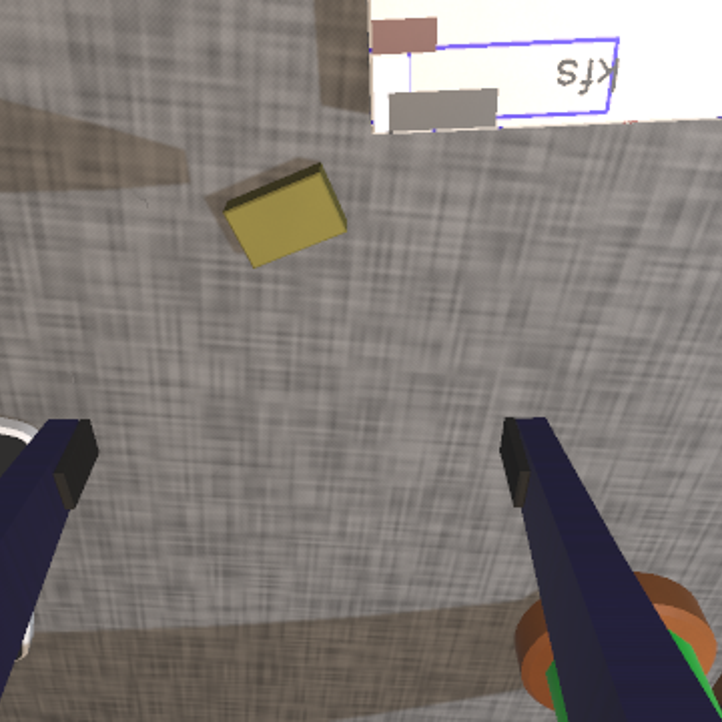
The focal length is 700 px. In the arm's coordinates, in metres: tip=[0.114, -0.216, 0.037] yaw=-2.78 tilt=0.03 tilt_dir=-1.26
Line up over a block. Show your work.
Block: at (285, 215)
Where the gripper would land: (320, 218)
Gap right in the picture ≈ -0.010 m
Gap up in the picture ≈ 0.002 m
Picture right, in the arm's axes = (cos(yaw), sin(yaw)) = (cos(-2.78), sin(-2.78)) = (-0.935, -0.354)
Picture up, in the arm's axes = (-sin(yaw), cos(yaw)) = (0.354, -0.935)
Move = gap right × picture right + gap up × picture up = -0.010 × (-0.935, -0.354) + 0.002 × (0.354, -0.935) = (0.010, 0.002) m
New position = tip + move = (0.114, -0.216) + (0.010, 0.002) = (0.124, -0.214) m
Length of the move = √(0.010² + 0.002²) = 0.010 m
Lined up before the move (within 0.02 m)? 0.010 < 0.02, so yes
